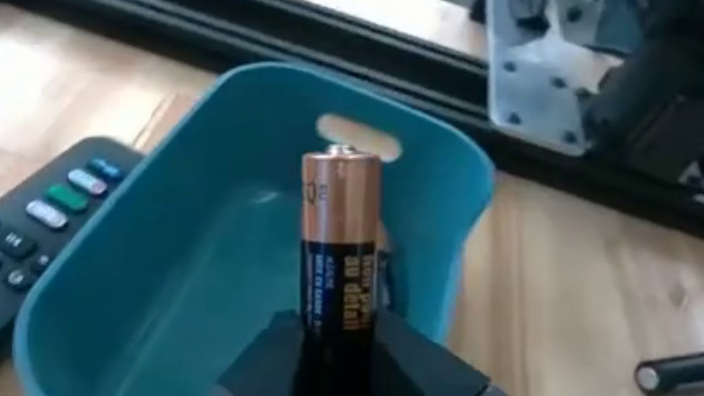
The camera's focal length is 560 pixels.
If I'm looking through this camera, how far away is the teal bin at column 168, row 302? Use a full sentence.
Along the camera's viewing axis, the teal bin at column 168, row 302 is 7.5 inches out.

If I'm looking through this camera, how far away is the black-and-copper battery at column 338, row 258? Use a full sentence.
Along the camera's viewing axis, the black-and-copper battery at column 338, row 258 is 3.6 inches out.

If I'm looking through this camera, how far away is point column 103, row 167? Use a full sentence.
Along the camera's viewing axis, point column 103, row 167 is 8.0 inches out.

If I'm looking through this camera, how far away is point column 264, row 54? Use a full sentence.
Along the camera's viewing axis, point column 264, row 54 is 11.7 inches out.

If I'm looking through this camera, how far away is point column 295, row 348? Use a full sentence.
Along the camera's viewing axis, point column 295, row 348 is 3.3 inches out.

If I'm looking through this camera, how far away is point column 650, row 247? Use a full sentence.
Along the camera's viewing axis, point column 650, row 247 is 11.8 inches out.

